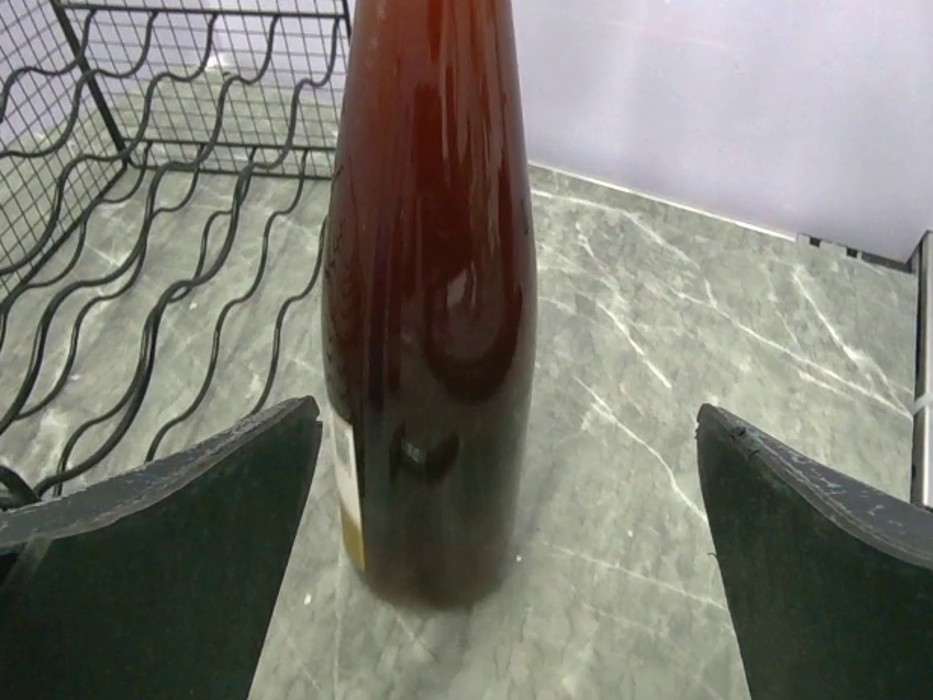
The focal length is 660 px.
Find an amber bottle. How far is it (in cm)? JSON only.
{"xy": [429, 238], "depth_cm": 17.9}
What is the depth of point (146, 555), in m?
0.082
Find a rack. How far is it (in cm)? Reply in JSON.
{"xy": [94, 329], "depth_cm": 39.4}
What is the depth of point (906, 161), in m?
0.491
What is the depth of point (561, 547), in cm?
31.4
